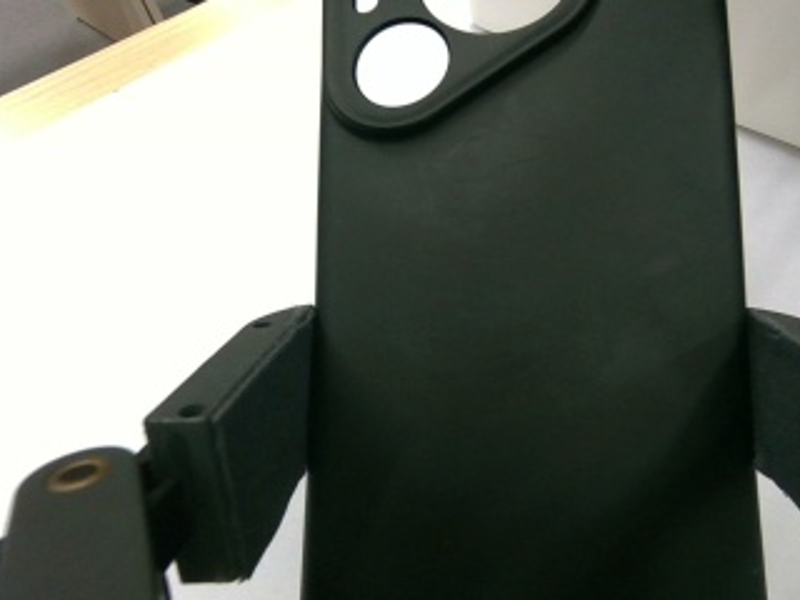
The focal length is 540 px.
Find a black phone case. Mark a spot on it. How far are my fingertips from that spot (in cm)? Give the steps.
Where the fingertips would meet: at (528, 335), depth ~ 11.4 cm
Black phone case: at (531, 471), depth ~ 8.7 cm
Forward = object depth - fingertip depth = 8.7 - 11.4 = -2.7 cm
Right of the fingertips ~ -0.2 cm
Down from the fingertips ~ 2.0 cm
Straight-line distance = sqrt(forward**2 + right**2 + down**2) = sqrt((-2.7)**2 + (-0.2)**2 + 2.0**2) = 3.4 cm
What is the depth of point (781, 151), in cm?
27.2
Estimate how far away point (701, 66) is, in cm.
9.0
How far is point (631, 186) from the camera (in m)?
0.089
